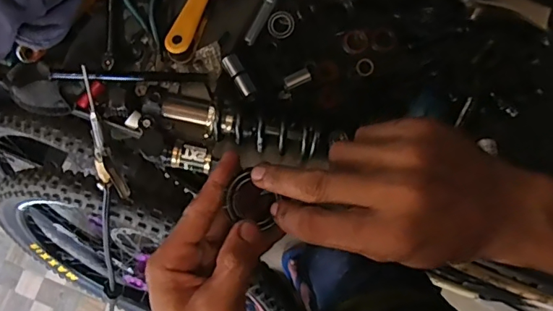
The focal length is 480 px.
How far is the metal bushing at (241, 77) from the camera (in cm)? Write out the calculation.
Edges: (225, 56), (253, 99)
Real size ≈ 6.2 cm
Size in pixels = √((253 − 225)² + (99 − 56)²) = 51 px
Depth = focal length × real size / size in pixels = 480 × 6.2 / 51 = 58.4 cm
